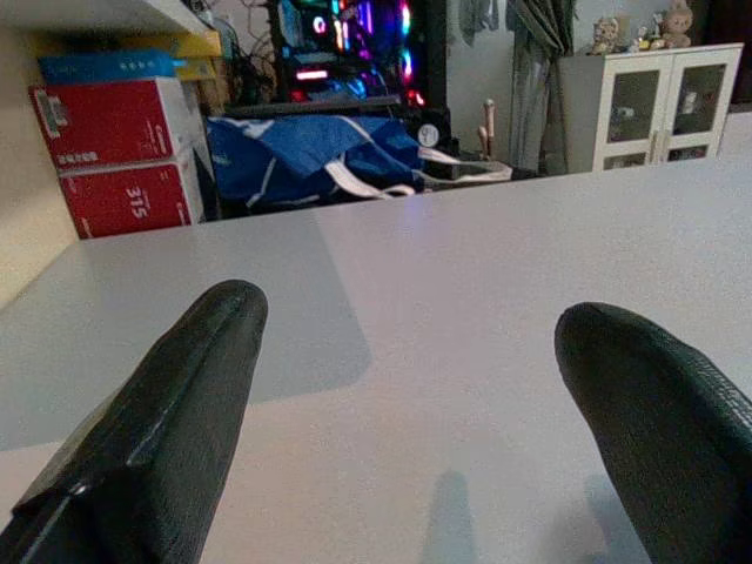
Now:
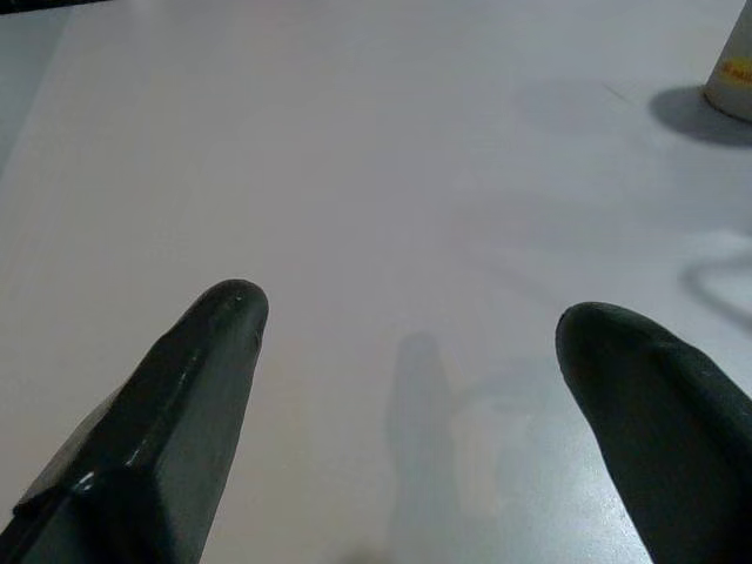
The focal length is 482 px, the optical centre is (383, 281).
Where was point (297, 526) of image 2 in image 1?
out of view
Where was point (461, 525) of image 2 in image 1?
out of view
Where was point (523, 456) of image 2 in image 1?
out of view
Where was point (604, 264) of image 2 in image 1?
out of view
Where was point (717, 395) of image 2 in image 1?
on the gripper
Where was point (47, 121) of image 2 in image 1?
[370, 302]
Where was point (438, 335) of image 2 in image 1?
out of view
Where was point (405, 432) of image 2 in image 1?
out of view
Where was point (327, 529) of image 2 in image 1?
out of view
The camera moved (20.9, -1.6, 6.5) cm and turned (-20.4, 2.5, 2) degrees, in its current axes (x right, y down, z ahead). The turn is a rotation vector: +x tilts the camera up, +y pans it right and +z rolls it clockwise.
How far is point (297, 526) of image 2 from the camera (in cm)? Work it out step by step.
In image 1: out of view, so can't triangulate
Estimated depth ≈ 13.2 cm
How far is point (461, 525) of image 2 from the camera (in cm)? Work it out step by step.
In image 1: out of view, so can't triangulate
Estimated depth ≈ 13.3 cm
